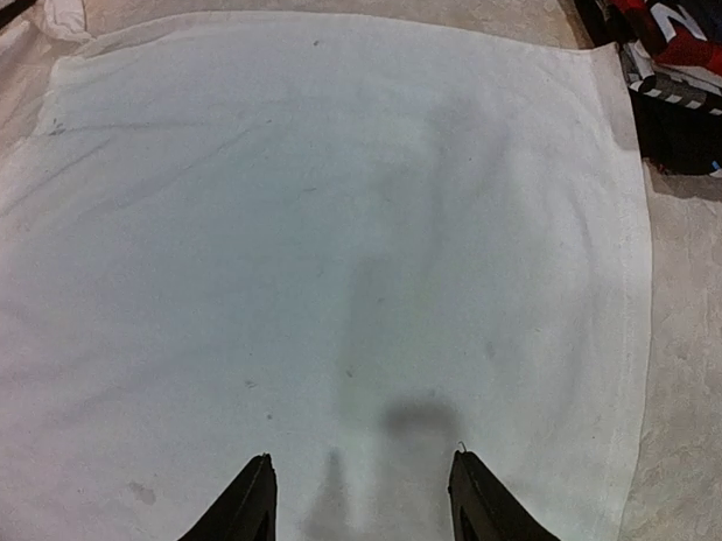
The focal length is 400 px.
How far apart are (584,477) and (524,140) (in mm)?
197

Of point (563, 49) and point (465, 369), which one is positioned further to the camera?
point (563, 49)

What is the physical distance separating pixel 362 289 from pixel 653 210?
0.640ft

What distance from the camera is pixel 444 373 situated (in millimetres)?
187

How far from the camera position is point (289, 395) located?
18.5 centimetres

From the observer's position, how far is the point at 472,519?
0.240ft

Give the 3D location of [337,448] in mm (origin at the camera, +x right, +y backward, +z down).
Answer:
(-11, -179, 86)

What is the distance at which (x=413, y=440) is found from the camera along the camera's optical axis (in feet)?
0.588

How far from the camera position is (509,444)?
0.581 feet

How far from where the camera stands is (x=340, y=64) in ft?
0.766

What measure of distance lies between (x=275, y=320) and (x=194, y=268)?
0.177 feet

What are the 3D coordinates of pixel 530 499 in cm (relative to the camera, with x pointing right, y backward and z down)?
(8.7, -16.9, 11.8)

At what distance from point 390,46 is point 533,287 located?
17.9 centimetres

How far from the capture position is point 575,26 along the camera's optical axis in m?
0.247

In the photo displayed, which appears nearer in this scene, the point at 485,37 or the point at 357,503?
the point at 357,503

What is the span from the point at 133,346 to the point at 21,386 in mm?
100

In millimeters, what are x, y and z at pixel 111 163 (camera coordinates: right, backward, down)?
(-164, -220, -70)

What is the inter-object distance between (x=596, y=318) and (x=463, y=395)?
87 mm

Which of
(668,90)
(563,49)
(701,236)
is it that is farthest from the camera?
(563,49)

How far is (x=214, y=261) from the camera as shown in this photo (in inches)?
7.96

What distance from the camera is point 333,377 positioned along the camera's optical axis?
0.615ft

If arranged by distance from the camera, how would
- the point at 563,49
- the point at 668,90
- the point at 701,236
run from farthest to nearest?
the point at 563,49
the point at 701,236
the point at 668,90

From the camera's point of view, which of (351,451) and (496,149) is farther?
(496,149)
